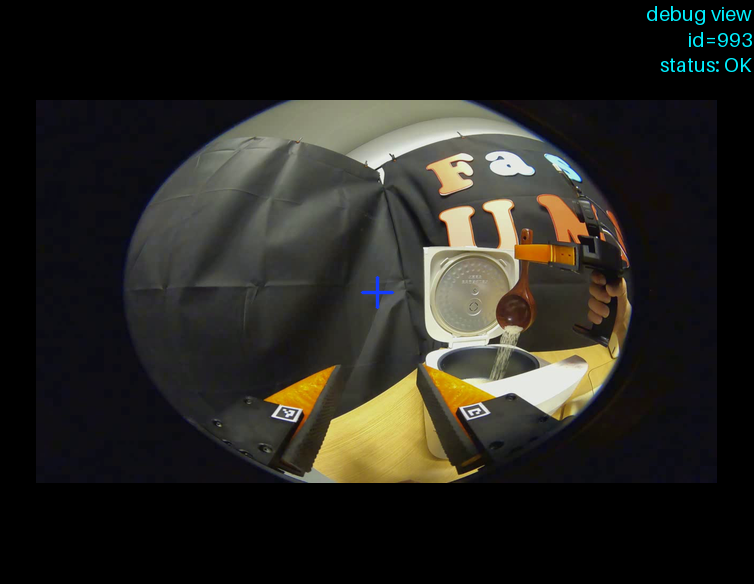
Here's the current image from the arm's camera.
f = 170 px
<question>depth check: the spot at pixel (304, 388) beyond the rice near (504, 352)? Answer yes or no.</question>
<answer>No</answer>
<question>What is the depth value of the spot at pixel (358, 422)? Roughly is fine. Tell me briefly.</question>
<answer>26 centimeters or so.</answer>
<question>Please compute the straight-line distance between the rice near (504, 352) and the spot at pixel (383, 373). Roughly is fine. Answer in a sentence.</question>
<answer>It's about 60 centimeters.</answer>
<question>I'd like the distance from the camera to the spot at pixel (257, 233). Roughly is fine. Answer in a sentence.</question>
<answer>Its depth is about 44 centimeters.</answer>
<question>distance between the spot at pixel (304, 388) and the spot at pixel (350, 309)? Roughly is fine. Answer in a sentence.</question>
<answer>I get 62 centimeters.</answer>
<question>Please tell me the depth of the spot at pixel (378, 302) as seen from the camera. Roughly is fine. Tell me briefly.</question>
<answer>Approximately 81 centimeters.</answer>
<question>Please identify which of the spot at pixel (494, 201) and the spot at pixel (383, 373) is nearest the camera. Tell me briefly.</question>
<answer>The spot at pixel (494, 201), by the look of it.</answer>
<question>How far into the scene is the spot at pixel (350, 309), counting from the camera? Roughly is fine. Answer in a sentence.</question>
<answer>I'd estimate 71 centimeters.</answer>
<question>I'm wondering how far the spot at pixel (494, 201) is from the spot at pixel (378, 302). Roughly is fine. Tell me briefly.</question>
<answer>About 75 centimeters, straight-line.</answer>
